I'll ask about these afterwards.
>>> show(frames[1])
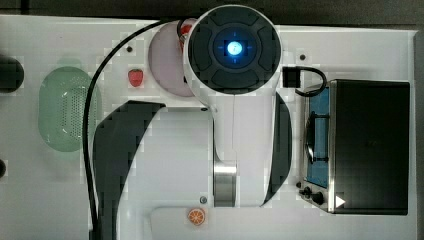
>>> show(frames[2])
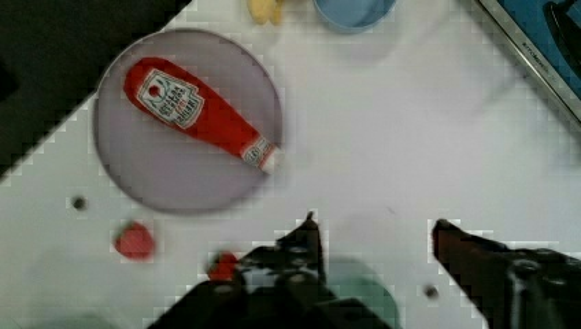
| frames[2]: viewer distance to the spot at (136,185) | 59.0 cm |
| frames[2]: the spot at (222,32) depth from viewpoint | 59.0 cm |
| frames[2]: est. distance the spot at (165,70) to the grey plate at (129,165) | 14.4 cm |
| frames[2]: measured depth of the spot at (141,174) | 59.0 cm |
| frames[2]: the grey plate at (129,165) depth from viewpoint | 58.8 cm |
